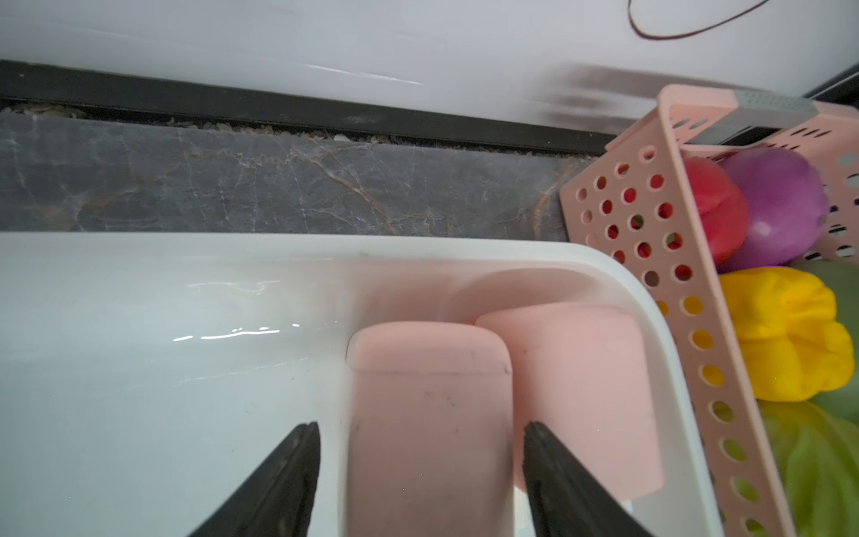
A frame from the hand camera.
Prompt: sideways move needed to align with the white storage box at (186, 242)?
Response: About 7.0cm to the left, I think.

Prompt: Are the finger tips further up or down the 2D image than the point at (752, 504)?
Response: The finger tips are further up in the 2D image.

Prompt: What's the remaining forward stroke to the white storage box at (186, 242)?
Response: About 1.9cm along the axis.

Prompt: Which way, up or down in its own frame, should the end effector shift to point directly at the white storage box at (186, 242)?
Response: You'd move up.

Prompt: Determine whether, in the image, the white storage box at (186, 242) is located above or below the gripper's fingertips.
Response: The white storage box at (186, 242) appears above the gripper's fingertips in the image.

